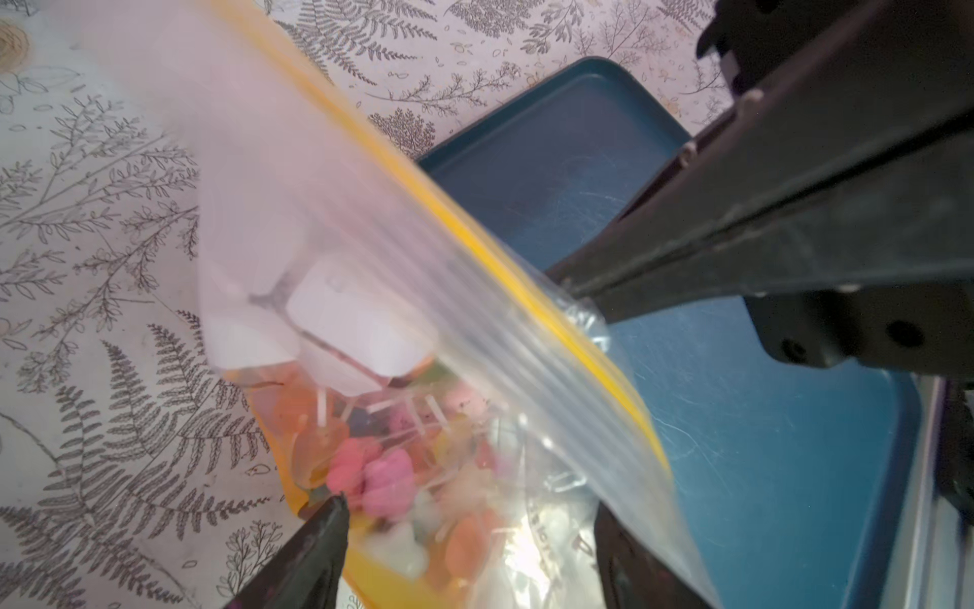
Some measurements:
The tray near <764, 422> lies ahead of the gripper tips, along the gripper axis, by 110 mm.
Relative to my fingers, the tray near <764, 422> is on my right.
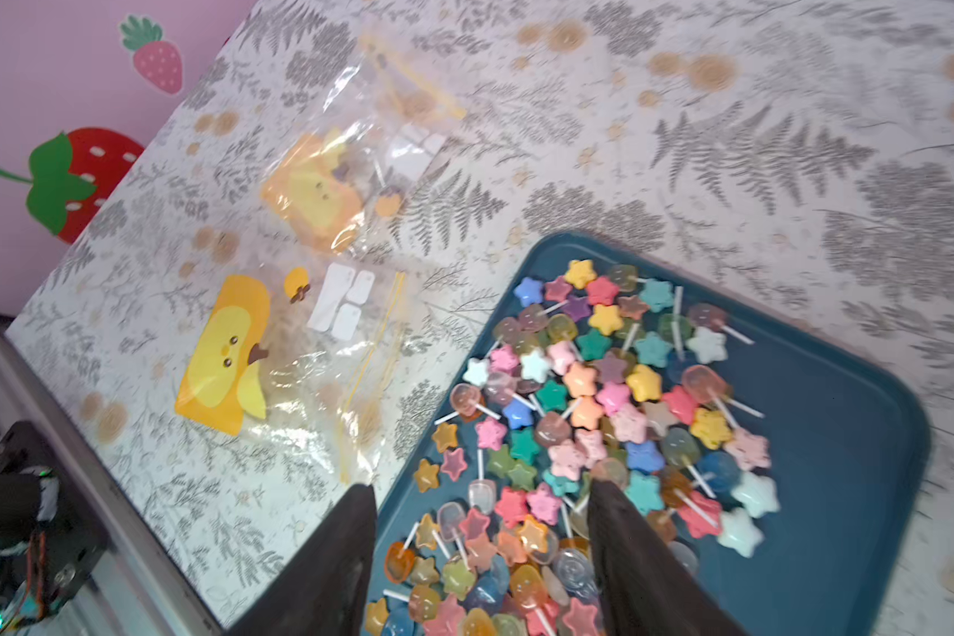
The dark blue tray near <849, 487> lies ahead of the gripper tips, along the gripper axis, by 94 mm.
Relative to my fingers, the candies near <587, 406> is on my right.
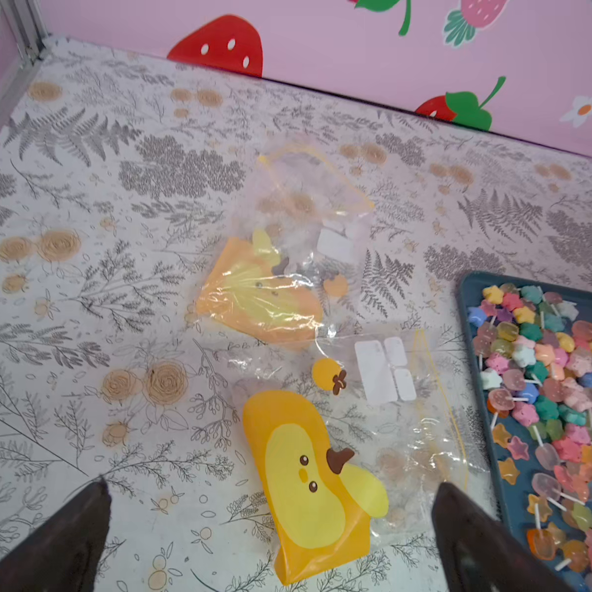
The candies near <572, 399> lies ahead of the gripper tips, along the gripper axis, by 192 mm.
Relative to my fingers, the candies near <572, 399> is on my right.
